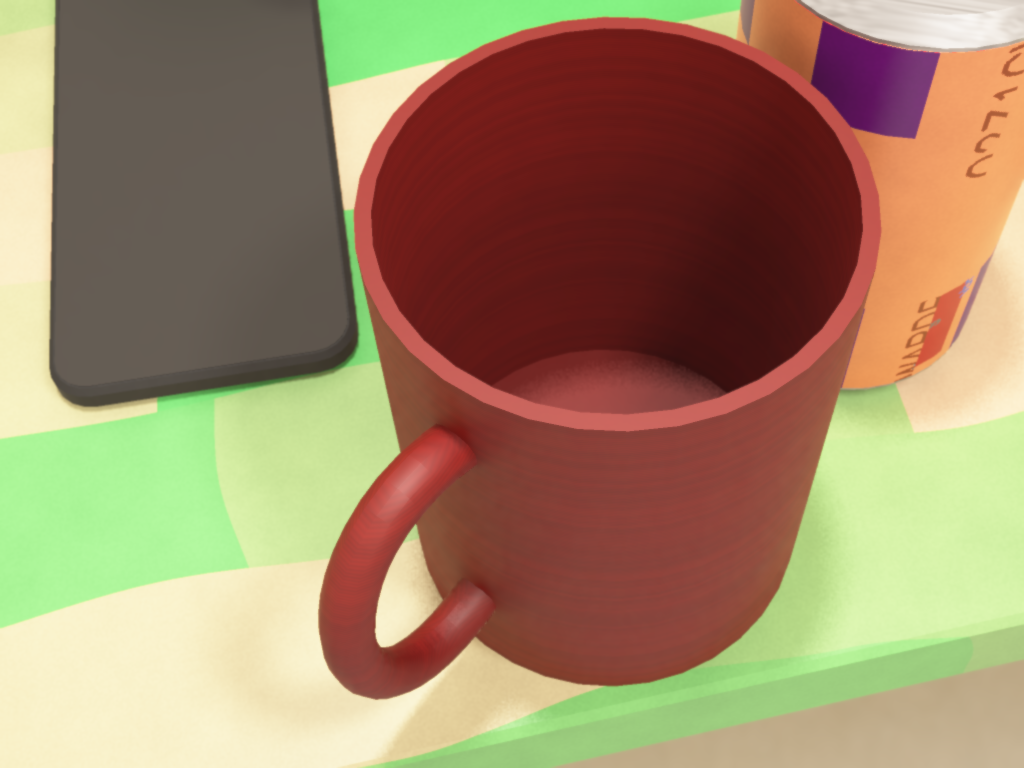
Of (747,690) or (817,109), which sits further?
(747,690)

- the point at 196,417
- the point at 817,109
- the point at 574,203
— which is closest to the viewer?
the point at 817,109

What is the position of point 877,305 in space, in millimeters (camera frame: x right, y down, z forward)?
(81, -17, 316)

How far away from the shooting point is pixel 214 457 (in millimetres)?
348

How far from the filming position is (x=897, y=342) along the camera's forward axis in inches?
12.97

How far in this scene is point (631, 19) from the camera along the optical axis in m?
0.264

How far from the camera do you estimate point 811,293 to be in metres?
0.281

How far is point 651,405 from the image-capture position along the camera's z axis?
34.6 centimetres

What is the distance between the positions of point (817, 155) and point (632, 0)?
0.184 m

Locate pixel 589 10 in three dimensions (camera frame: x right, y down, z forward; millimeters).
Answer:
(23, -111, 423)

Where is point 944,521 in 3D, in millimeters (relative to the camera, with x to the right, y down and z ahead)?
(100, 32, 331)

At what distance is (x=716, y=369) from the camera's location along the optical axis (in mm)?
343

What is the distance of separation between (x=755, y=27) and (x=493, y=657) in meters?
0.146

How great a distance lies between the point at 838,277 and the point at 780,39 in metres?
0.047

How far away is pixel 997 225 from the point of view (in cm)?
30.8

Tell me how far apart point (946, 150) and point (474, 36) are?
0.184 m

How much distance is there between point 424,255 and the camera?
28.6cm

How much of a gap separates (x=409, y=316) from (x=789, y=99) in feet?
0.281

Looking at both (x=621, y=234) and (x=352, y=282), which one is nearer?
(x=621, y=234)

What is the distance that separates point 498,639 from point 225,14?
21.1 cm

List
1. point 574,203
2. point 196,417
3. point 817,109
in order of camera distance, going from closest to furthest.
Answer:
point 817,109
point 574,203
point 196,417

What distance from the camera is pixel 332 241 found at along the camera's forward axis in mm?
371
